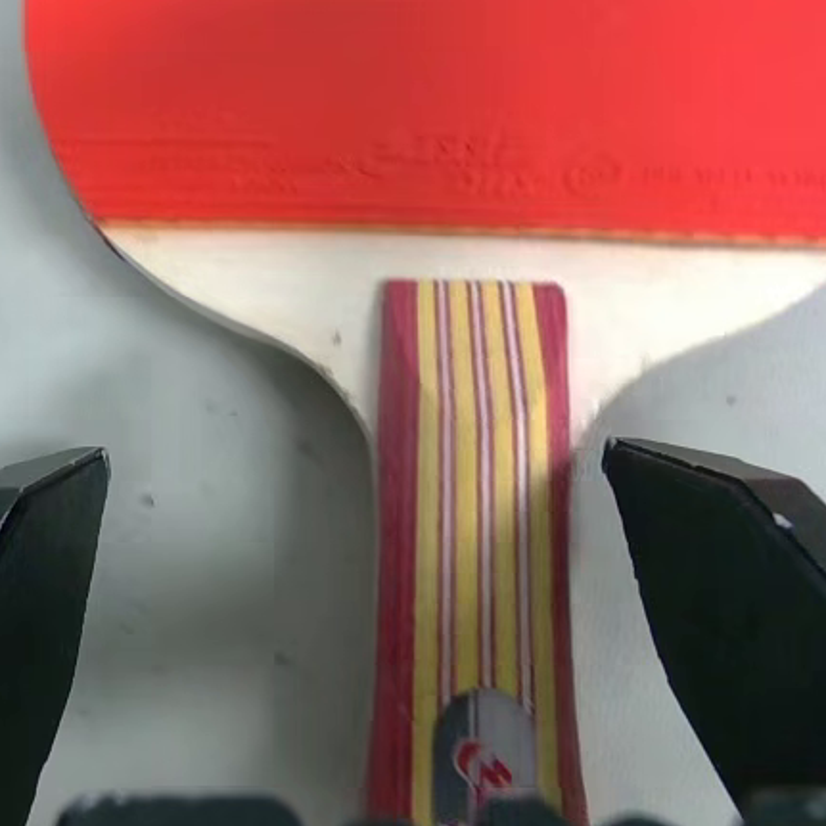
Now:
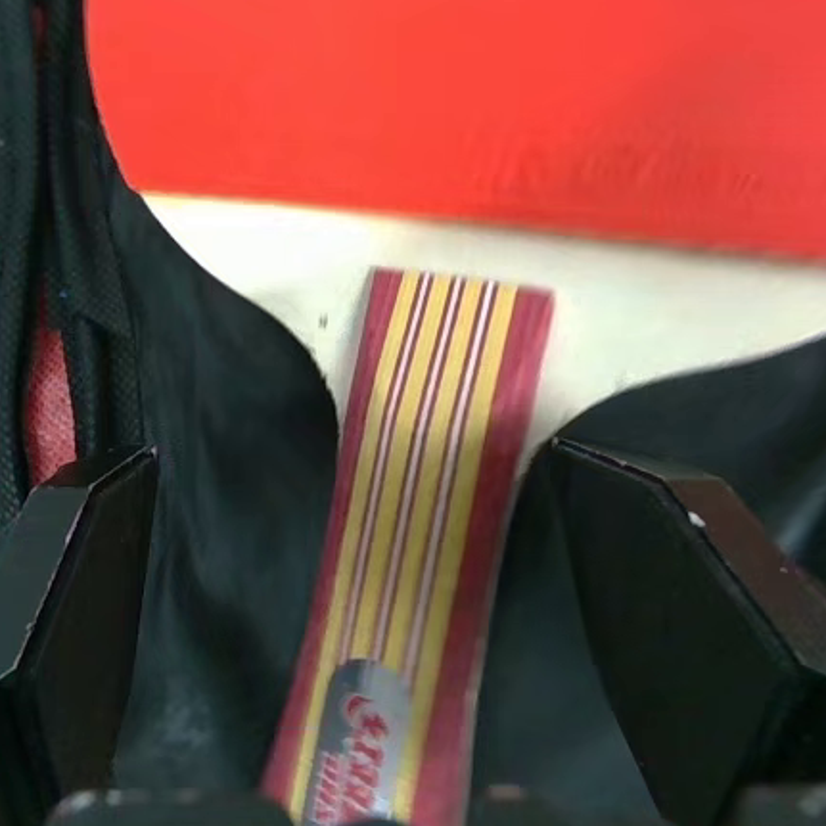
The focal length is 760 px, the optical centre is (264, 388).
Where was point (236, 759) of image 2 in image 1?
out of view
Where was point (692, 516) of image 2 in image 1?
on the gripper
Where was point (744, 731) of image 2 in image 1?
on the gripper
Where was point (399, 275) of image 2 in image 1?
moved
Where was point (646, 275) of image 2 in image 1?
moved
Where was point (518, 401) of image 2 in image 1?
moved
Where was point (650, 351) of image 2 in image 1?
moved
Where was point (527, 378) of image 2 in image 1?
moved
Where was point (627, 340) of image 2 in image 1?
moved
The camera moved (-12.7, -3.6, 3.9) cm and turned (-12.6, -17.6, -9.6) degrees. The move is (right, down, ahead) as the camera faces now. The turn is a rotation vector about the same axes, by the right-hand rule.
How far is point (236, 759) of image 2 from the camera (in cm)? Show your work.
In image 1: out of view, so can't triangulate
Depth: about 11.5 cm
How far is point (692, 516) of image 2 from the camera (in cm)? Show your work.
In image 1: it moves with the camera, so can't triangulate
Depth: about 7.5 cm
